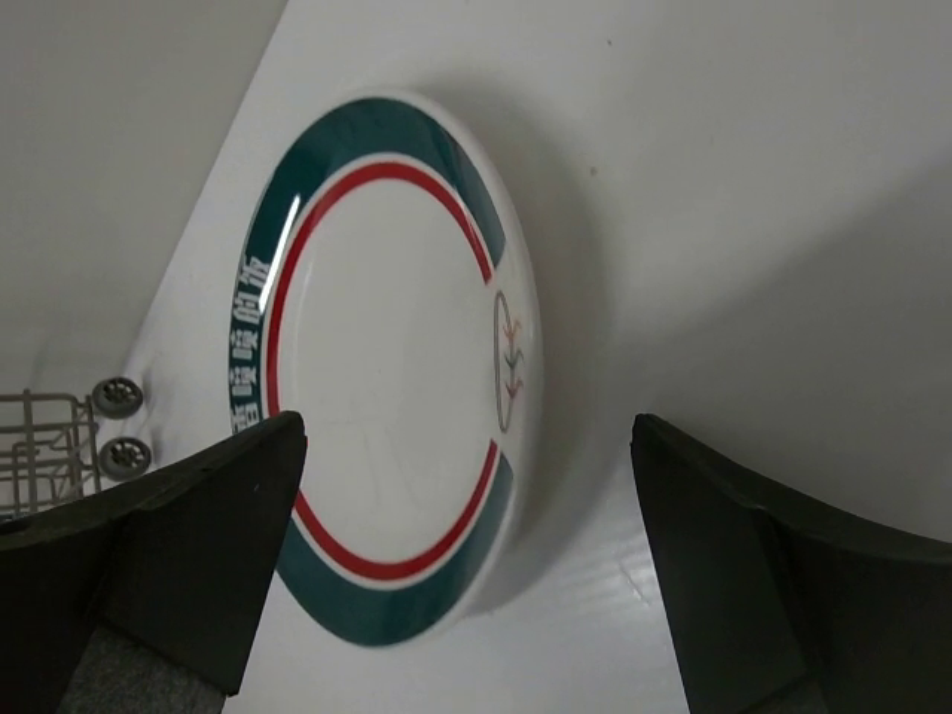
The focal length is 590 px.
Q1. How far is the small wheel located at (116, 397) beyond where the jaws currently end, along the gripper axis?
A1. ~18.1 centimeters

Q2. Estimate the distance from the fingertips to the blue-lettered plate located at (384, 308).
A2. ~8.6 centimeters

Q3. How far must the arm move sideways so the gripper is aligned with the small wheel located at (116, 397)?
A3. 28.7 centimeters to the left

